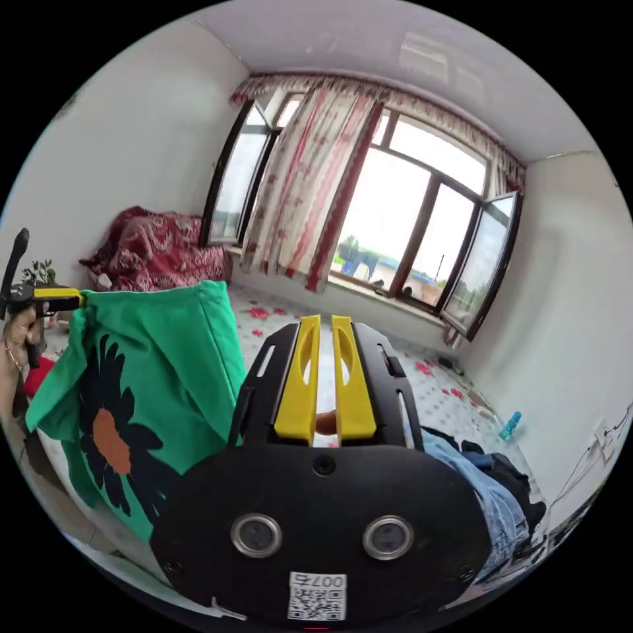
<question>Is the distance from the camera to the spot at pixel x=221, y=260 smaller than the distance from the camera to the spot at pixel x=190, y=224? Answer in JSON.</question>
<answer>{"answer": false}</answer>
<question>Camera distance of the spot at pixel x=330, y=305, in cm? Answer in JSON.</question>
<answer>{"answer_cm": 202}</answer>
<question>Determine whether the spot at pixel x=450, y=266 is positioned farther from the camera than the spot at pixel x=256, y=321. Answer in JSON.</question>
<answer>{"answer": true}</answer>
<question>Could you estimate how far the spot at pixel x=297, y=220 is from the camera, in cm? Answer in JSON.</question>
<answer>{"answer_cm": 164}</answer>
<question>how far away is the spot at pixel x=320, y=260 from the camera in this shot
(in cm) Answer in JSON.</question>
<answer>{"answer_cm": 179}</answer>
